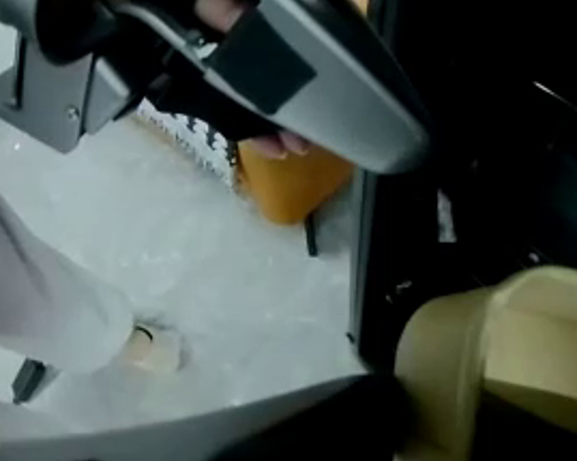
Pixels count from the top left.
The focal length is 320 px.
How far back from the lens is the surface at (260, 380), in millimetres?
692mm
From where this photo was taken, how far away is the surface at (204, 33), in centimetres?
8.0cm
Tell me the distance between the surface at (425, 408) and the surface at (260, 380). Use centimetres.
66.7cm
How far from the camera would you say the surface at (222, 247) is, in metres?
0.908m
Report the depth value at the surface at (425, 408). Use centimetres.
8.9cm
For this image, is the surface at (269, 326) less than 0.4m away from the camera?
no
